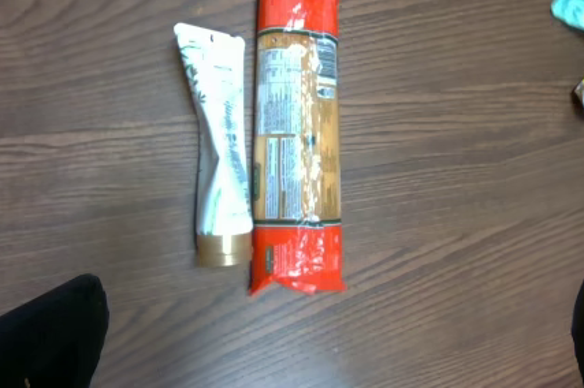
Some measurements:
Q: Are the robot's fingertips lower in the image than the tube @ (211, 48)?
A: yep
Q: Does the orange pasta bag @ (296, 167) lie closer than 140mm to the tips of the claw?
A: nope
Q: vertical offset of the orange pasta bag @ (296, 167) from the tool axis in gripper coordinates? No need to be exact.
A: down 126mm
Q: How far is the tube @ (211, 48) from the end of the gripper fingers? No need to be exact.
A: 342mm
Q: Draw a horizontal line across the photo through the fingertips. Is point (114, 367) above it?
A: nope
